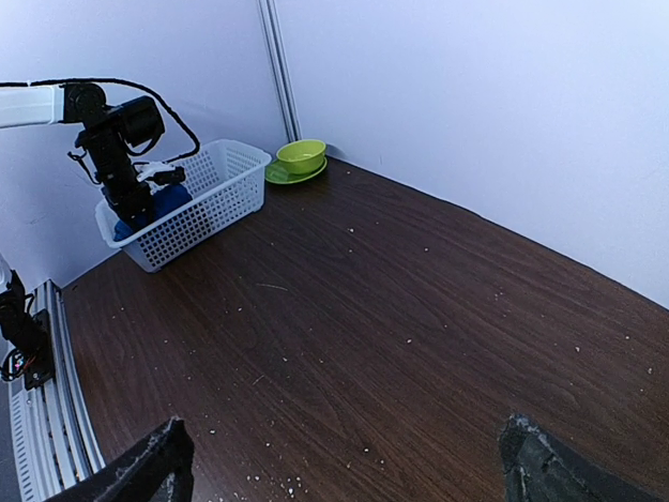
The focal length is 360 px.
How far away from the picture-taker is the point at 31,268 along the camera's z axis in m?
0.632

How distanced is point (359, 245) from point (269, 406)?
303mm

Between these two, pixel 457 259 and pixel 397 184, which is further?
pixel 397 184

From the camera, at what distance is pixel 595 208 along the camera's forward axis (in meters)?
0.428

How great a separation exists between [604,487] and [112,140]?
59.7cm

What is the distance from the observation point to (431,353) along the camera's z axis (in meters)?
0.424

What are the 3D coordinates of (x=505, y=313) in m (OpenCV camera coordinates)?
(0.231, 0.084, 0.448)

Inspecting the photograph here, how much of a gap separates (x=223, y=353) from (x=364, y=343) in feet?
0.632

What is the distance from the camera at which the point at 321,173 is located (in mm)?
812

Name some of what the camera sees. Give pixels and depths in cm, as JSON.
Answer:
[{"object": "white lattice basket", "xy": [213, 199], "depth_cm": 63.0}, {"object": "blue towel", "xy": [172, 197], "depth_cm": 60.2}]

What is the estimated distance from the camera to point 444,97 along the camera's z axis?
1.791 feet

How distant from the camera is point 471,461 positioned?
0.312 meters

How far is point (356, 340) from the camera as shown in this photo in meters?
0.457

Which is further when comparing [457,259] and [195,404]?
[457,259]

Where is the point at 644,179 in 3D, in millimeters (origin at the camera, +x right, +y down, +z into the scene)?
(405, -93, 347)

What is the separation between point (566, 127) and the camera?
409mm

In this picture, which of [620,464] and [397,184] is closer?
[620,464]

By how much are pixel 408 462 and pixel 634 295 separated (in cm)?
41.5
